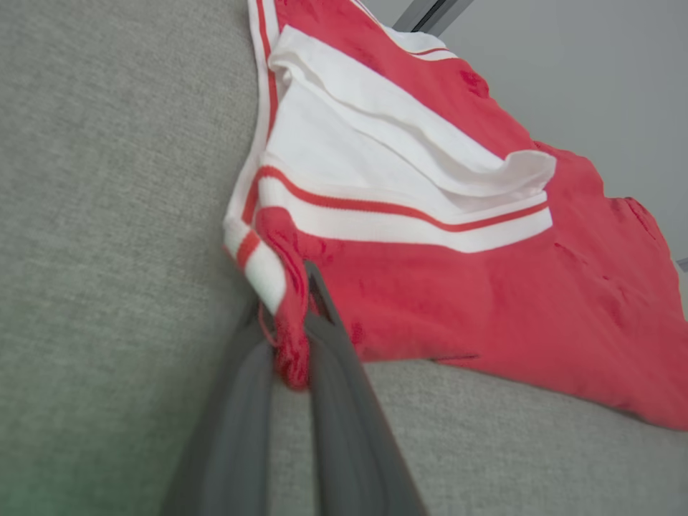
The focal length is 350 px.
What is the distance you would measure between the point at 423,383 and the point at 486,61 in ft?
2.03

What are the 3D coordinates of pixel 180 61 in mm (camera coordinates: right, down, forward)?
(-60, -72, 120)

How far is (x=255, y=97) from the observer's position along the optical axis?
134mm

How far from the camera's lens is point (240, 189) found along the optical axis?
11.0cm

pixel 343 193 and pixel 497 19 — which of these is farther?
pixel 497 19

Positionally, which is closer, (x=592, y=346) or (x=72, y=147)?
(x=72, y=147)

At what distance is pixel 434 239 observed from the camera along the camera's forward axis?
0.452 feet

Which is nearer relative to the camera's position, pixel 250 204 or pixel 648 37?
pixel 250 204

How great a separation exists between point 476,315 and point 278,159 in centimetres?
9.5

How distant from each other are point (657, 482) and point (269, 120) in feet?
0.85

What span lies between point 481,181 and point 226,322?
0.431ft

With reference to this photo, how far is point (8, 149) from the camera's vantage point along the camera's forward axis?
0.08 metres

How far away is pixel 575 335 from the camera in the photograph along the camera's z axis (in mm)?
184

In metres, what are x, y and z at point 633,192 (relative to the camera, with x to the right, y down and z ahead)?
(0.629, -0.144, 0.823)

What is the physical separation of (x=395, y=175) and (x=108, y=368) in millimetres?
115

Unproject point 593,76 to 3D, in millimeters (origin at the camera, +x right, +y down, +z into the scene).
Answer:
(405, -296, 599)

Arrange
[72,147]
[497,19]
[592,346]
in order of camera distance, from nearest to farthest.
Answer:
1. [72,147]
2. [592,346]
3. [497,19]

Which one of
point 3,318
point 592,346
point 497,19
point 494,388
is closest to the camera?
point 3,318

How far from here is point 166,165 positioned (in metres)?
0.10

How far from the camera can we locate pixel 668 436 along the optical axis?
218mm

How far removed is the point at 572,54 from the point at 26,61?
70.8 centimetres

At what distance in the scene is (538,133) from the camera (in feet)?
2.30

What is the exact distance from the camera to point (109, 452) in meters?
0.07
